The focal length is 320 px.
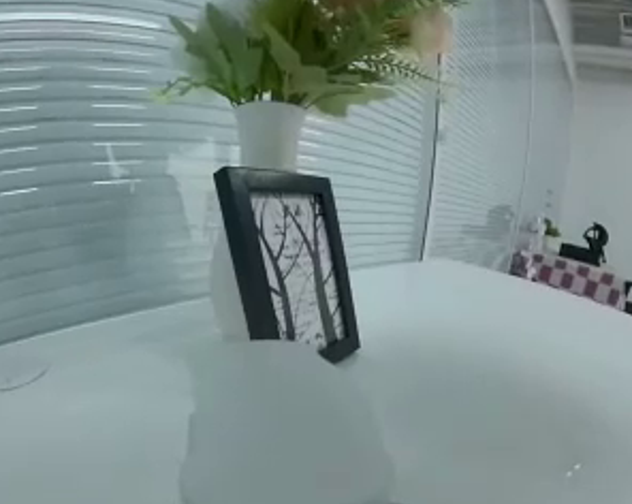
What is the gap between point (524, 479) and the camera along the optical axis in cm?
14.1

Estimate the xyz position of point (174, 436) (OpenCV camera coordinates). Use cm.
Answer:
(-8.3, 10.4, 15.5)

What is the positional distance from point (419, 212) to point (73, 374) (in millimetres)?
820

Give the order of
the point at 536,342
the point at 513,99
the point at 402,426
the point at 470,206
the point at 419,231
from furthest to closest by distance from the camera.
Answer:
the point at 513,99 > the point at 470,206 > the point at 419,231 > the point at 536,342 > the point at 402,426

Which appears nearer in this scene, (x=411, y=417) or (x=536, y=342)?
(x=411, y=417)

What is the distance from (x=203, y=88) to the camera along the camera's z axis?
10.97 inches

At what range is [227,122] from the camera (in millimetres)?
443

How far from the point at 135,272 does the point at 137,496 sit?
0.31 metres

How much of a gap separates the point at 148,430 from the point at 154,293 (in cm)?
26.0

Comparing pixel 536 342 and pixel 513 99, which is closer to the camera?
pixel 536 342

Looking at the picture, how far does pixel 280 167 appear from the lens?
0.27 metres

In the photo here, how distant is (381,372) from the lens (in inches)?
10.05

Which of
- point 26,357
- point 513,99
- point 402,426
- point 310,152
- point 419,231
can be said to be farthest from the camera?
point 513,99

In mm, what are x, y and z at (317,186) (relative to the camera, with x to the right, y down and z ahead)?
(1, -55, 280)

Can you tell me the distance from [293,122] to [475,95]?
98.6cm

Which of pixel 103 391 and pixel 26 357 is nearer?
pixel 103 391

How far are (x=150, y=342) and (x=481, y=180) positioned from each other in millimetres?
1195

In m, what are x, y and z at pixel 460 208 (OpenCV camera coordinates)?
(0.453, -0.153, 1.030)

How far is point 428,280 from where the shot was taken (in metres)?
0.63

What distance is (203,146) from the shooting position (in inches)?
16.63

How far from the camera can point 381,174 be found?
27.91 inches

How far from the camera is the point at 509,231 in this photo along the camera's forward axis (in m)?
1.60

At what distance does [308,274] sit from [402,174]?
1.903ft
